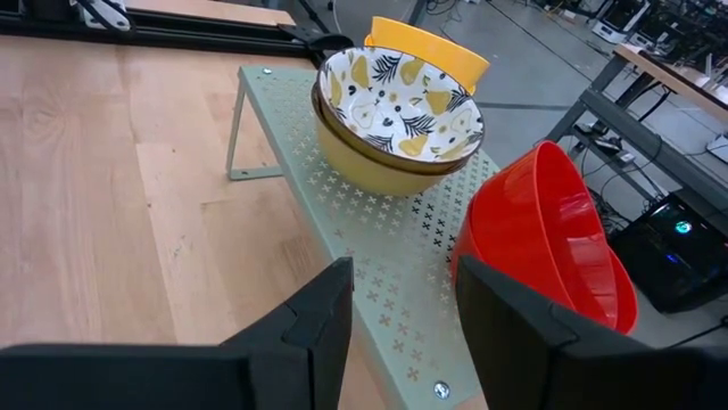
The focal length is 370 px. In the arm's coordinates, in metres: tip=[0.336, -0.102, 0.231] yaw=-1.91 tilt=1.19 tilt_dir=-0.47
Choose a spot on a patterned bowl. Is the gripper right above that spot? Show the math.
Patterned bowl: at (398, 96)
Spot straight below the gripper: below the picture
Error right in the picture ≈ 0.026 m
Error up in the picture ≈ 0.195 m
Picture right, in the arm's axes = (cos(yaw), sin(yaw)) = (cos(-1.91), sin(-1.91)) = (-0.333, -0.943)
Picture up, in the arm's axes = (-sin(yaw), cos(yaw)) = (0.943, -0.333)
Move = error right × picture right + error up × picture up = 0.026 × (-0.333, -0.943) + 0.195 × (0.943, -0.333) = (0.175, -0.089) m
Goal = tip + move = (0.336, -0.102) + (0.175, -0.089) = (0.511, -0.191) m
Length of the move = √(0.175² + (-0.089)²) = 0.196 m
Lined up (within 0.02 m)? 0.196 ≥ 0.02, so no
